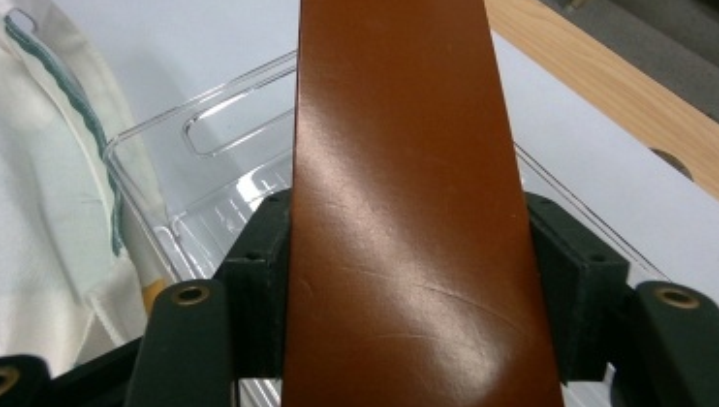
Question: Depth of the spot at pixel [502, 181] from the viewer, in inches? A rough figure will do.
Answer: 4in

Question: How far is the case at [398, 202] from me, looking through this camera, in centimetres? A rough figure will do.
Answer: 9cm

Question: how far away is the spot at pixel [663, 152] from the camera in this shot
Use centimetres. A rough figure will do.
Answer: 31cm

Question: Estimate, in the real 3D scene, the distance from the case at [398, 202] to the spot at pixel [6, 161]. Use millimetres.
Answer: 194mm

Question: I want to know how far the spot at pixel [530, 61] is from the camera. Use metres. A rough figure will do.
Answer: 0.33m

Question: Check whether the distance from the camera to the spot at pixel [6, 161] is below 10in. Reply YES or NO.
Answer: YES

